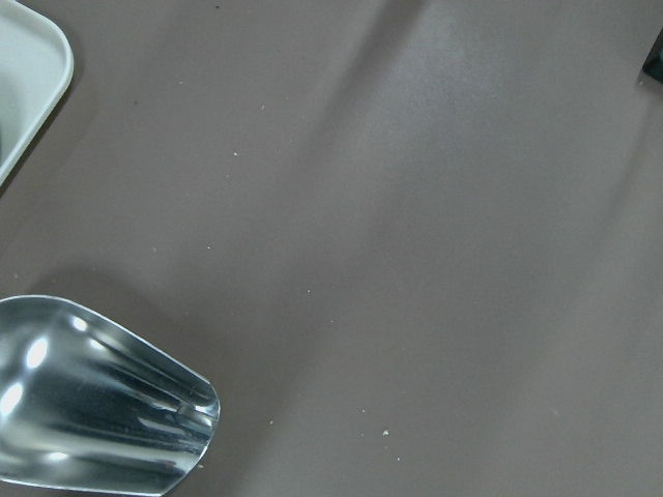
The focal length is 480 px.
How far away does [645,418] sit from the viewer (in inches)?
12.04

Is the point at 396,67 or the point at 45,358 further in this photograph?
the point at 396,67

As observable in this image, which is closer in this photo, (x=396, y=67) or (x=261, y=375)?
(x=261, y=375)

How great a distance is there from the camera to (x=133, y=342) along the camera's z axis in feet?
0.891

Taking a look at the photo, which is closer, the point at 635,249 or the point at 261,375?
the point at 261,375

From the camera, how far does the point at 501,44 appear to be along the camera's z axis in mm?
333

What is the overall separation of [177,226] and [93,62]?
0.125 metres

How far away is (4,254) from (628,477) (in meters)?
0.416

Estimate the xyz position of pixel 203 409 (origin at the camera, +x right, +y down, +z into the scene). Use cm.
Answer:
(-7.7, 9.7, 28.6)

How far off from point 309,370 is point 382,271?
0.078 metres

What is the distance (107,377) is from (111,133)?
0.154 meters

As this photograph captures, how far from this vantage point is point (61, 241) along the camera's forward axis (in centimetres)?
30.1

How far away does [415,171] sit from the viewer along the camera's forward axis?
1.045 ft

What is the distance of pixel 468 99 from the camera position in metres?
0.327

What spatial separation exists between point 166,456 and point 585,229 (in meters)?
0.301

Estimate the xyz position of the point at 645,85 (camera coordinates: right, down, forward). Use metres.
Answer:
(0.220, -0.114, 0.335)

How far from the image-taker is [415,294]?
30.8cm

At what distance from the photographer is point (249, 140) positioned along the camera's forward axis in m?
0.315

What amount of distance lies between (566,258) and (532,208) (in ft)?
0.128

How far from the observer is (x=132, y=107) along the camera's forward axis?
0.314 metres

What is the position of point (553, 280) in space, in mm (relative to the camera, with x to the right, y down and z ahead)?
(145, 22, 314)
